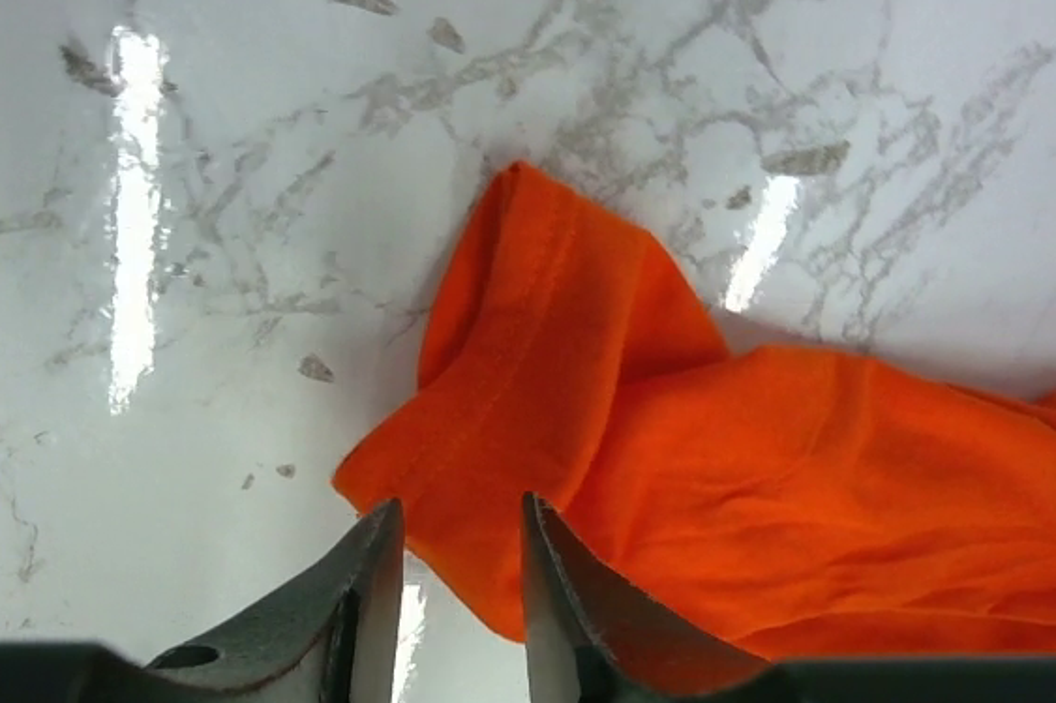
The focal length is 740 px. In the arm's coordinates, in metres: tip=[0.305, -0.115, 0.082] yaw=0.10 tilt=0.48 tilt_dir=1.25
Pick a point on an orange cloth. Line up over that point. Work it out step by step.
Orange cloth: at (813, 499)
Going straight down, the gripper lands at: (428, 439)
Error right in the image: about 0.119 m
Error up in the image: about -0.036 m
Image right, in the arm's axes = (cos(yaw), sin(yaw)) = (cos(0.10), sin(0.10)) = (0.995, 0.100)
Image up, in the arm's axes = (-sin(yaw), cos(yaw)) = (-0.100, 0.995)
Move = error right * image right + error up * image up = 0.119 * (0.995, 0.100) + (-0.036) * (-0.100, 0.995) = (0.122, -0.024) m
Goal = tip + move = (0.305, -0.115) + (0.122, -0.024) = (0.427, -0.139) m
Distance to move = sqrt(0.122^2 + (-0.024)^2) = 0.124 m
Lined up to begin with (within 0.02 m)? 0.124 >= 0.02, so no
